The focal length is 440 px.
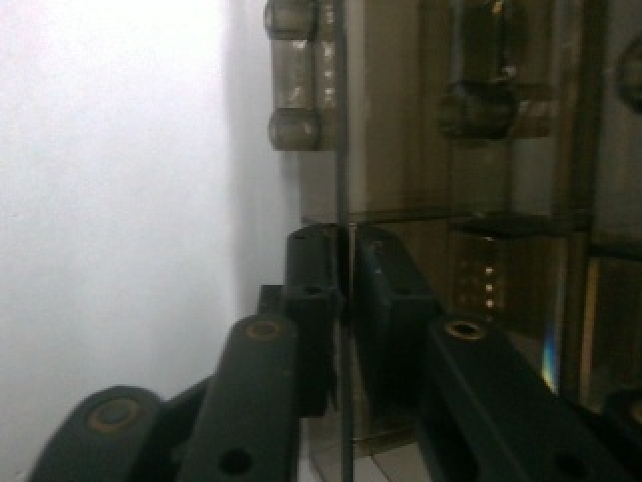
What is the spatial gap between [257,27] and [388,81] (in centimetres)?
3.7

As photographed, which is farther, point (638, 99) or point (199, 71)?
point (199, 71)

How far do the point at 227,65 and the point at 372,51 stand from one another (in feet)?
0.12

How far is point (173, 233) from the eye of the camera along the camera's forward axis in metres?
0.11

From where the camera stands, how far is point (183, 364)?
0.386ft

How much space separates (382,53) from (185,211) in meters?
0.06

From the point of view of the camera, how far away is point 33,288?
0.336 ft

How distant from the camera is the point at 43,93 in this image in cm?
9.8

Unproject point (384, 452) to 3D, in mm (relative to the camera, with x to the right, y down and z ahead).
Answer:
(17, 58, 120)

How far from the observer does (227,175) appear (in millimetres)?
115

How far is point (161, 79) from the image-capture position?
106mm

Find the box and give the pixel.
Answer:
(476, 151)

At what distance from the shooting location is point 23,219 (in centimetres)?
10.0

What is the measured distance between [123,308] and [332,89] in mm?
76

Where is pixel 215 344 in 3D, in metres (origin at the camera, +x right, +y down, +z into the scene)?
(-0.029, 0.029, 0.120)

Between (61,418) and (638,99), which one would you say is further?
(61,418)

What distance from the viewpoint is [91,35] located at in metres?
0.10

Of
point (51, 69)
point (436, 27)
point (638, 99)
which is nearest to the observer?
point (638, 99)
